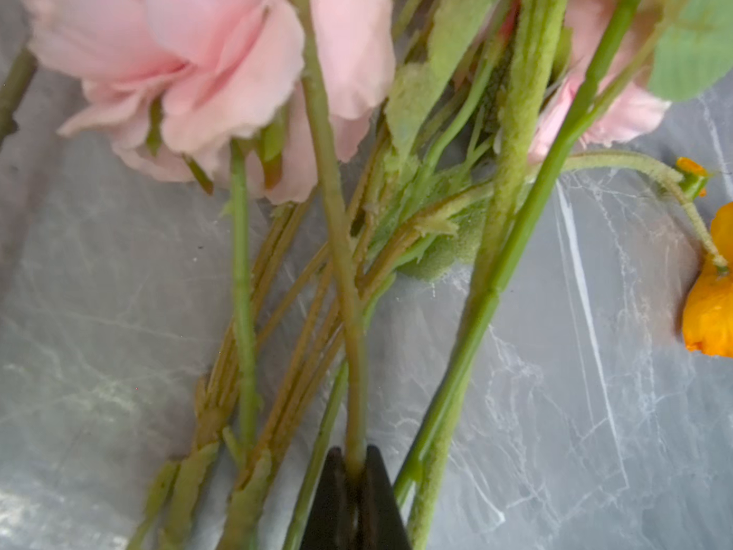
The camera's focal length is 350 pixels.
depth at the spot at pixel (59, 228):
9 centimeters
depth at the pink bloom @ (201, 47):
6 centimeters
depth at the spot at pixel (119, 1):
5 centimeters
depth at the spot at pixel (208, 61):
6 centimeters
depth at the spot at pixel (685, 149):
19 centimeters
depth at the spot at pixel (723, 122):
20 centimeters
